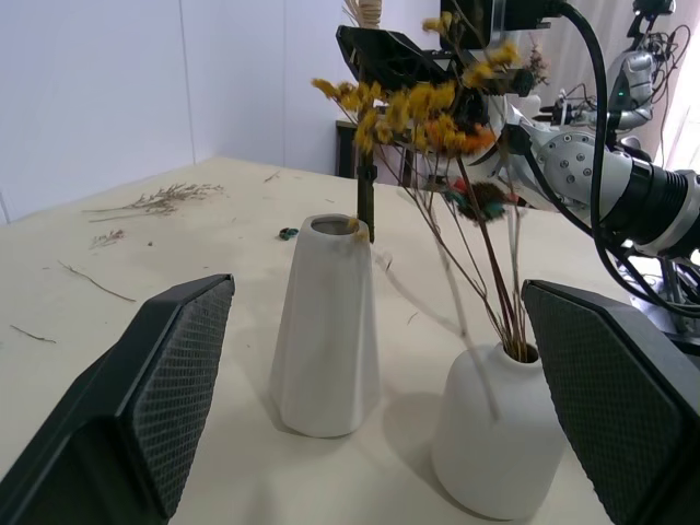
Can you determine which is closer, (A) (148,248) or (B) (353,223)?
(B) (353,223)

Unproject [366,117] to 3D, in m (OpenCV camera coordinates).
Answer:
(0.009, -0.074, 0.218)

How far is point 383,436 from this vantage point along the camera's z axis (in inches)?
11.66

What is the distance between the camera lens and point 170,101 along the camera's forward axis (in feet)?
2.53

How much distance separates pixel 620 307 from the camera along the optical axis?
2.98 inches

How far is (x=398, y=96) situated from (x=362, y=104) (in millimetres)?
19

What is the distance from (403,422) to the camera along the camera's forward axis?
1.012 feet

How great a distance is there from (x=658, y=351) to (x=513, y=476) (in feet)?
0.61

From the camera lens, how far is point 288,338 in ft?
0.89

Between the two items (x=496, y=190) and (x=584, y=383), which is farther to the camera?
(x=496, y=190)

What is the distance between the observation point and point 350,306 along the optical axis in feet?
0.84

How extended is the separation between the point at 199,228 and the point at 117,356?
57.0cm

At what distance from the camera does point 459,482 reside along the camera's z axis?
9.40 inches

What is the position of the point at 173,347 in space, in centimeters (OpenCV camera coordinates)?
(-2.8, 1.4, 7.0)

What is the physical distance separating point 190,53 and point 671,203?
0.79 meters

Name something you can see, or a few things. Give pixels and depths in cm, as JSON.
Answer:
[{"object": "tall vase", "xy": [325, 317], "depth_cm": 25.5}]

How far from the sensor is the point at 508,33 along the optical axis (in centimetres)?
25.7
